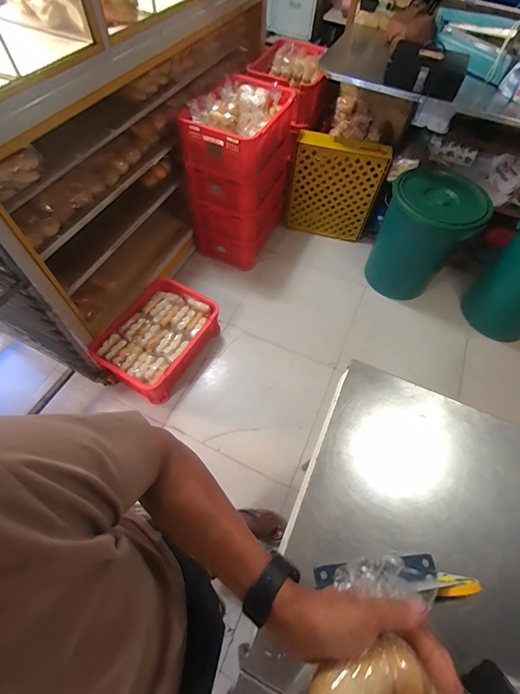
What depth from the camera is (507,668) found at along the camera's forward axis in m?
0.502

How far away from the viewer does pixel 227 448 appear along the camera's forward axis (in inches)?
53.81

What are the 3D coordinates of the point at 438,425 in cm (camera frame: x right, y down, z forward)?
(39.8, 17.4, 71.0)

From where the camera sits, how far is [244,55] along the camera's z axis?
1.681 m

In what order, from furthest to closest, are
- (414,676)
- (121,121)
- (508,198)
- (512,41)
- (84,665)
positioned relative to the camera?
1. (508,198)
2. (512,41)
3. (121,121)
4. (414,676)
5. (84,665)

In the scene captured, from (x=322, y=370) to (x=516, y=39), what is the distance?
154.5 centimetres

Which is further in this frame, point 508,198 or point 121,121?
point 508,198

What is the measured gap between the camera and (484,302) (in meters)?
1.659

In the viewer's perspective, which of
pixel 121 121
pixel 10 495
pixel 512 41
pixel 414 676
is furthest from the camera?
pixel 512 41

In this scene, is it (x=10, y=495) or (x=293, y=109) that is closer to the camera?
(x=10, y=495)

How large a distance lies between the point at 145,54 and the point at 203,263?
0.927m

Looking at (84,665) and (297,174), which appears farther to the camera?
(297,174)

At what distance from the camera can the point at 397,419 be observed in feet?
2.347

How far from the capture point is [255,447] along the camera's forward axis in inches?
53.87

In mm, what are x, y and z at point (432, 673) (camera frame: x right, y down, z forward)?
(144, 273, 267)

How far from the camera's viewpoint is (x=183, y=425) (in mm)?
1386

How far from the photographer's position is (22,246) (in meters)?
0.992

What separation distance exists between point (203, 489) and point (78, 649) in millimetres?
182

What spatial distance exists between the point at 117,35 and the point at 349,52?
1.304 m

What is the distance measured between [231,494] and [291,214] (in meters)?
1.569

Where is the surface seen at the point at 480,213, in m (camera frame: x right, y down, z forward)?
(0.961, -0.583, 1.392)

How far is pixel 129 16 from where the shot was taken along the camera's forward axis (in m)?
1.022

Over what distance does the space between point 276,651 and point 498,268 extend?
176.3 cm
